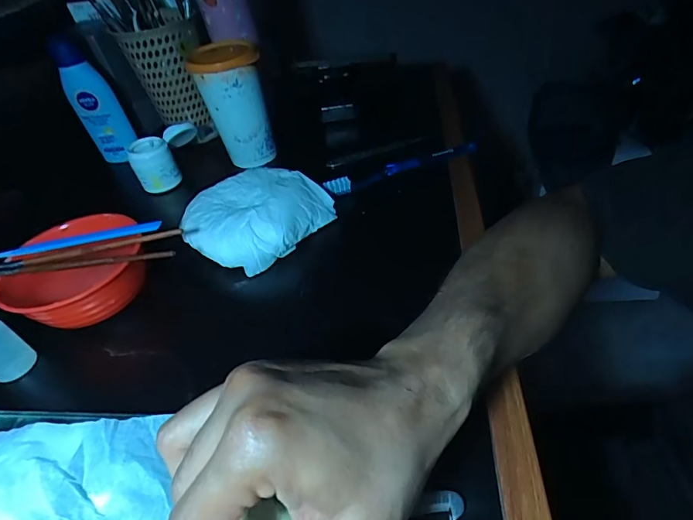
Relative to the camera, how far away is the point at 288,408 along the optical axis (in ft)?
0.556

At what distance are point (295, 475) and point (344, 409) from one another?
0.030 m

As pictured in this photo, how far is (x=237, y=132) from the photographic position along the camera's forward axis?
0.505 m

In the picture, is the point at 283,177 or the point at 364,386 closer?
the point at 364,386

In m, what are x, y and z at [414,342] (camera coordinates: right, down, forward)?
(0.036, 0.043, 0.224)

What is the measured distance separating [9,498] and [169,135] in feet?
1.257

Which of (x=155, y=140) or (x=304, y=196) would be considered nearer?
(x=304, y=196)

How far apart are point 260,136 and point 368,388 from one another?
0.396m

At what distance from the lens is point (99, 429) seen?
0.284 meters

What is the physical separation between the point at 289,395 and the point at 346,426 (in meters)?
0.026

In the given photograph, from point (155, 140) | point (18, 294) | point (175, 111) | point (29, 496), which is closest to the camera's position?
point (29, 496)

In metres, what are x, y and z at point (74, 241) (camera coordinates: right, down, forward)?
(-0.222, -0.015, 0.382)

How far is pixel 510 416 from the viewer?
10.32 inches

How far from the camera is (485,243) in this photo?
0.956 feet

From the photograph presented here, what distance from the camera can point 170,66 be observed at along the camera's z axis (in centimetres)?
53.2

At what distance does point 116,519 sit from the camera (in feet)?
0.829

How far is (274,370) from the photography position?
0.620ft

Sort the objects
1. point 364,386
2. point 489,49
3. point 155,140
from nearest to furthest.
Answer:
1. point 364,386
2. point 155,140
3. point 489,49

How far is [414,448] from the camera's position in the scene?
17.9 centimetres

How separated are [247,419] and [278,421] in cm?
1.1

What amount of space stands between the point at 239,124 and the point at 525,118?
0.770 meters

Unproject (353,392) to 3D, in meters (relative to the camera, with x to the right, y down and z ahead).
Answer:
(0.003, 0.056, 0.184)
